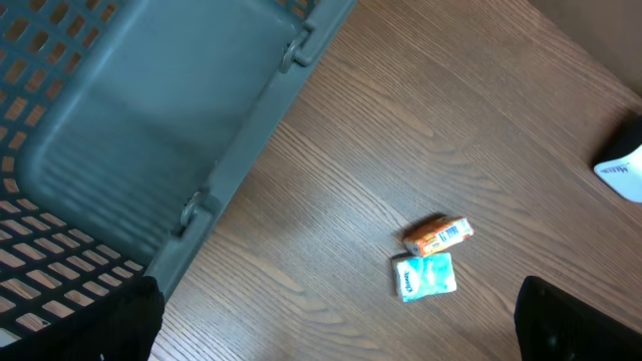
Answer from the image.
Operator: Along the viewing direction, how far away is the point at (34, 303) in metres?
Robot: 0.248 meters.
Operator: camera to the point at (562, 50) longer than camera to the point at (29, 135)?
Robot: Yes.
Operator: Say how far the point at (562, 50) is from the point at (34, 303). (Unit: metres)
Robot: 0.697 meters.
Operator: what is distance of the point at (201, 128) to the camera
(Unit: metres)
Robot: 0.412 meters.
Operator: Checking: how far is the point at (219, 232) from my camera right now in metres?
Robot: 0.432 meters.
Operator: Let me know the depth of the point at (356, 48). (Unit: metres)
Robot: 0.460 meters.
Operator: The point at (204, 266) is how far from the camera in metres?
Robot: 0.429 meters.
